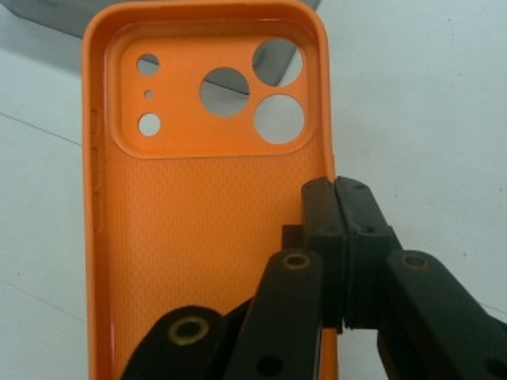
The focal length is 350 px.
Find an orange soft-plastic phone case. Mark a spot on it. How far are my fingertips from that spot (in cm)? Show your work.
Where the fingertips would meet: at (327, 209), depth ~ 11.2 cm
Orange soft-plastic phone case: at (192, 186), depth ~ 9.6 cm
Ahead = object depth - fingertip depth = 9.6 - 11.2 = -1.6 cm
Right of the fingertips ~ -3.9 cm
Down from the fingertips ~ -0.7 cm
Distance = sqrt(ahead**2 + right**2 + down**2) = sqrt((-1.6)**2 + (-3.9)**2 + (-0.7)**2) = 4.3 cm
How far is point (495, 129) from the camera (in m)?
0.213
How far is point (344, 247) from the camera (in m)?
0.073
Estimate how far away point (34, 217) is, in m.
0.215
